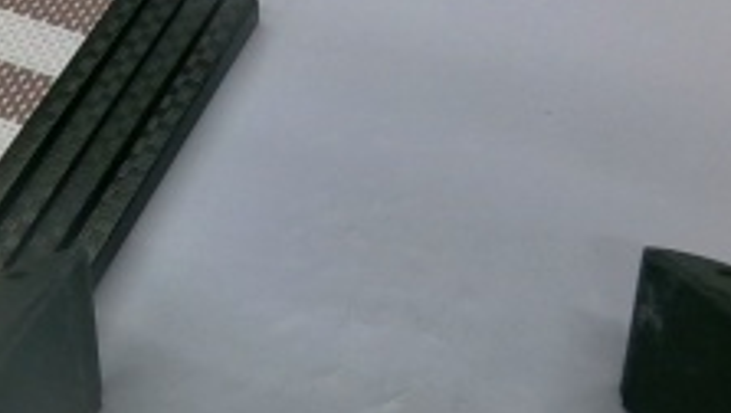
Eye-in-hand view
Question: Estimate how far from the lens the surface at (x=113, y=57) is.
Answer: Estimated at 12.4 centimeters.

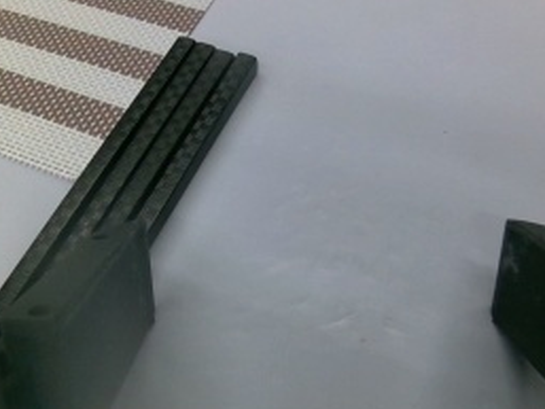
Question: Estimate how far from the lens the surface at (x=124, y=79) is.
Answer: Estimated at 13.7 centimeters.

